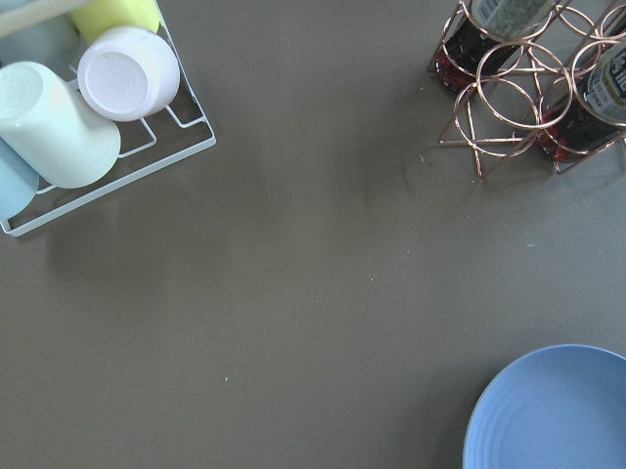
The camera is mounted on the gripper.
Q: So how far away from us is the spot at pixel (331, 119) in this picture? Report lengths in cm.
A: About 50.6 cm.
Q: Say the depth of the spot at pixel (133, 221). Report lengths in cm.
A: The depth is 46.6 cm.
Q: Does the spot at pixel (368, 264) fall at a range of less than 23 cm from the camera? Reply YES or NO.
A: NO.
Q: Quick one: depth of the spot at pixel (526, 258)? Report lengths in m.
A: About 0.480 m from the camera.
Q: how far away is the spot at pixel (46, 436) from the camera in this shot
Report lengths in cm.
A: 41.3 cm or so.
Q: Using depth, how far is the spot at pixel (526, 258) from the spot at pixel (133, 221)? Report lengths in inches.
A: It's about 16.2 in.
